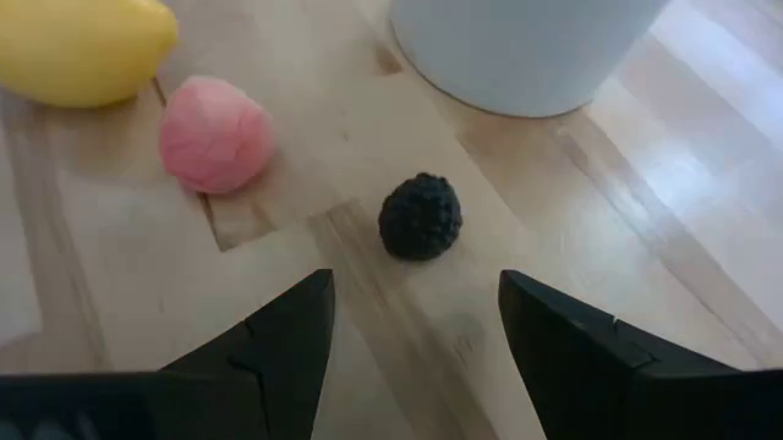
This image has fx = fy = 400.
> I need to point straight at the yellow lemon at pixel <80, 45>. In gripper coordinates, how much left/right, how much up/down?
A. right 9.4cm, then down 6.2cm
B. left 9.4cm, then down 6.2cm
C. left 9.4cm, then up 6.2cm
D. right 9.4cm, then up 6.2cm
C
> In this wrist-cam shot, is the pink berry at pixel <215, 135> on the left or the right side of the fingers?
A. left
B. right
A
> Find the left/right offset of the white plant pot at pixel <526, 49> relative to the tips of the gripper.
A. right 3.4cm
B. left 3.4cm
A
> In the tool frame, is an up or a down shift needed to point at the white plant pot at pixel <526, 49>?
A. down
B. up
B
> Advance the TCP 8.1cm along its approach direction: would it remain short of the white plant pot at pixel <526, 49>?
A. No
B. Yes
A
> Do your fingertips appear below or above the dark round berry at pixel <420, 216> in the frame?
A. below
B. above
A
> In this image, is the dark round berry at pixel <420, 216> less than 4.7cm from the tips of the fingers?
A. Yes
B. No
A
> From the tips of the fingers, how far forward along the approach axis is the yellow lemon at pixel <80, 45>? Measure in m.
0.019m
